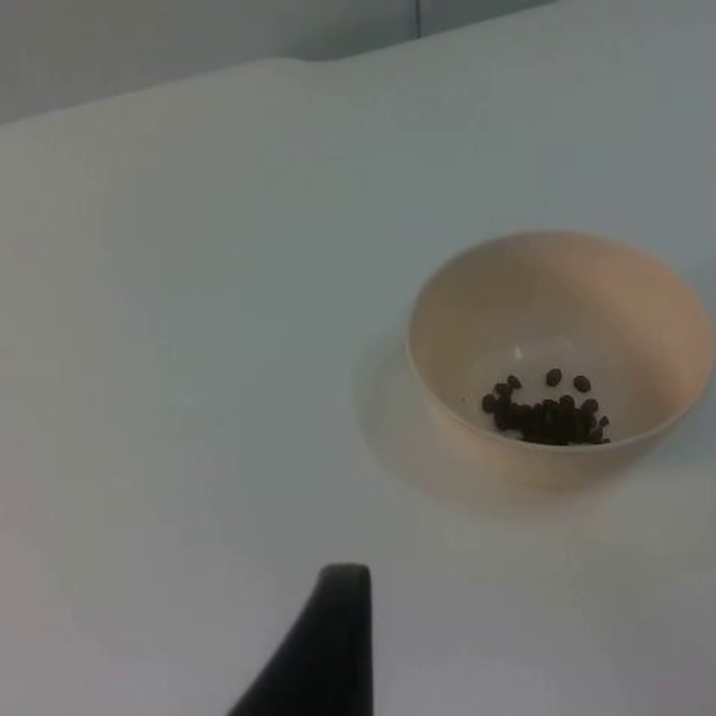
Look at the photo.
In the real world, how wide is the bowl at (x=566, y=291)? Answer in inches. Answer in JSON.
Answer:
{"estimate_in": 5.7}
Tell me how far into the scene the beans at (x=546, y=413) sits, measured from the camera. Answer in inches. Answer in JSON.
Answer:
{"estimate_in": 19.3}
